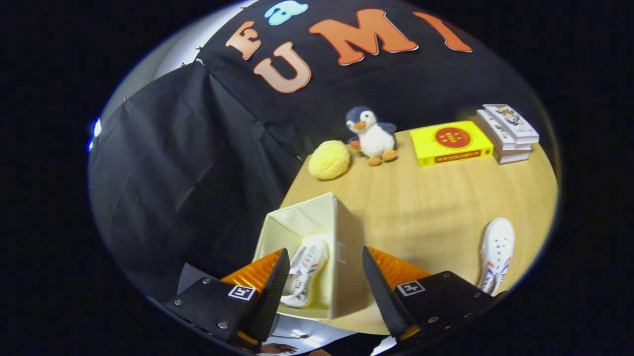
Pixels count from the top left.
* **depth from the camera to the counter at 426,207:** 34.0 centimeters
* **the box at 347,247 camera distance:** 26.1 centimeters
